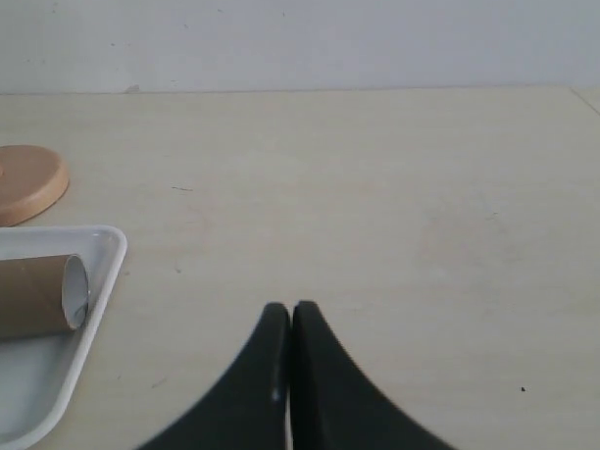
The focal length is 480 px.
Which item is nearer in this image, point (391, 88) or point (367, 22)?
point (367, 22)

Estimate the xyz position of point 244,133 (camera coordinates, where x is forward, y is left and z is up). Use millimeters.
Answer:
(569, 66, 108)

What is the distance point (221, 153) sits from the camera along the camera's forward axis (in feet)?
1.75

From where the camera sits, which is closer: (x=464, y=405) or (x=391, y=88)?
(x=464, y=405)

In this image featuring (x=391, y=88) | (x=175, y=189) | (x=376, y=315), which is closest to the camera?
(x=376, y=315)

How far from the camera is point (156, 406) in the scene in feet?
0.96

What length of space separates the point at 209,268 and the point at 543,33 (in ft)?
1.74

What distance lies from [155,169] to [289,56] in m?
0.25

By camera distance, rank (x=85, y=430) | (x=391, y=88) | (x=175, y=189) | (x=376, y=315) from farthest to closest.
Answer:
(x=391, y=88)
(x=175, y=189)
(x=376, y=315)
(x=85, y=430)

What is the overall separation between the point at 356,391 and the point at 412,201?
0.39 meters

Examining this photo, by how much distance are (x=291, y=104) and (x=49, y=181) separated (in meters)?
0.31

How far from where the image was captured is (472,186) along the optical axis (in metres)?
0.47

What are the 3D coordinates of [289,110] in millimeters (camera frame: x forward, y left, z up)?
(618, 13, 148)

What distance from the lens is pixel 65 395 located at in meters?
0.29

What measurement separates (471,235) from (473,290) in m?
0.07

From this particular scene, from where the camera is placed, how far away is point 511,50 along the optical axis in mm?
634

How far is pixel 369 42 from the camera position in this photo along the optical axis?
623 millimetres

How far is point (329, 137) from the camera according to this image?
1.836 ft

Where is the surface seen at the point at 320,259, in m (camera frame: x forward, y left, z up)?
(0.394, -0.016, -0.028)

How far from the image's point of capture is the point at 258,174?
49.8 centimetres

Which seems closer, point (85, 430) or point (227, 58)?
point (85, 430)

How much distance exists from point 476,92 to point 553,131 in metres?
0.13

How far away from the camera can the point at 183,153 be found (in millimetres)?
533
